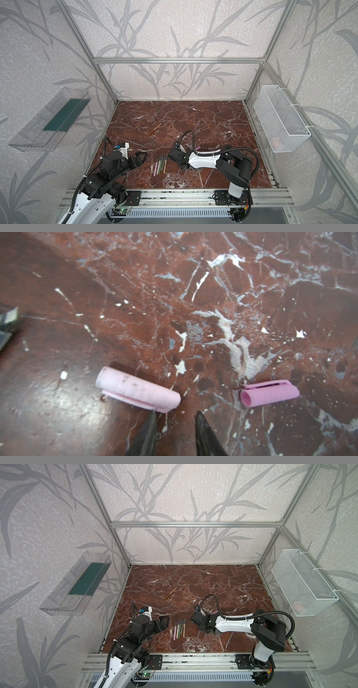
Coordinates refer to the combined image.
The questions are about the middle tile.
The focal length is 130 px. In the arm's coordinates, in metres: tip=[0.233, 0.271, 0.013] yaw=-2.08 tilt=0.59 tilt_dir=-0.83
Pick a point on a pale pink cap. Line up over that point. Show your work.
Pale pink cap: pixel (137, 390)
Where the gripper would land: (171, 412)
Offset right in the picture ≈ -0.026 m
Offset up in the picture ≈ 0.021 m
Picture right, in the arm's axes = (cos(yaw), sin(yaw)) = (cos(-2.08), sin(-2.08)) = (-0.487, -0.873)
Picture up, in the arm's axes = (-sin(yaw), cos(yaw)) = (0.873, -0.487)
Move = offset right × picture right + offset up × picture up = -0.026 × (-0.487, -0.873) + 0.021 × (0.873, -0.487) = (0.031, 0.012) m
Goal = tip + move = (0.233, 0.271) + (0.031, 0.012) = (0.264, 0.283) m
Length of the move = √(0.031² + 0.012²) = 0.033 m
Lined up to begin with (within 0.02 m)? 0.033 ≥ 0.02, so no
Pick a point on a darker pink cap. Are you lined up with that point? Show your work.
Darker pink cap: pixel (269, 394)
Where the gripper would land: (171, 412)
Offset right in the picture ≈ 0.088 m
Offset up in the picture ≈ 0.010 m
Picture right, in the arm's axes = (cos(yaw), sin(yaw)) = (cos(-2.08), sin(-2.08)) = (-0.487, -0.873)
Picture up, in the arm's axes = (-sin(yaw), cos(yaw)) = (0.873, -0.487)
Move = offset right × picture right + offset up × picture up = 0.088 × (-0.487, -0.873) + 0.010 × (0.873, -0.487) = (-0.034, -0.082) m
Goal = tip + move = (0.233, 0.271) + (-0.034, -0.082) = (0.199, 0.189) m
Length of the move = √((-0.034)² + (-0.082)²) = 0.089 m
Lined up (within 0.02 m)? 0.089 ≥ 0.02, so no
